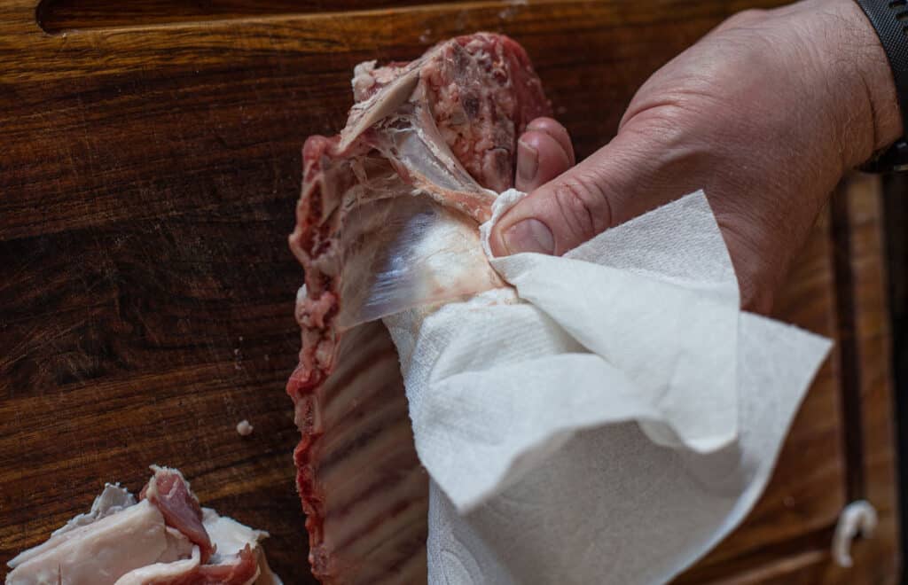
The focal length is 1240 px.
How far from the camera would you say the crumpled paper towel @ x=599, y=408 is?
16.4 inches
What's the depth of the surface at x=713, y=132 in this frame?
20.3 inches
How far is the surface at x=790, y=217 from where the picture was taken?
21.1 inches
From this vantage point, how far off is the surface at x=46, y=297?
20.7 inches
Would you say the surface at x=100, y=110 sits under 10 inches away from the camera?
no
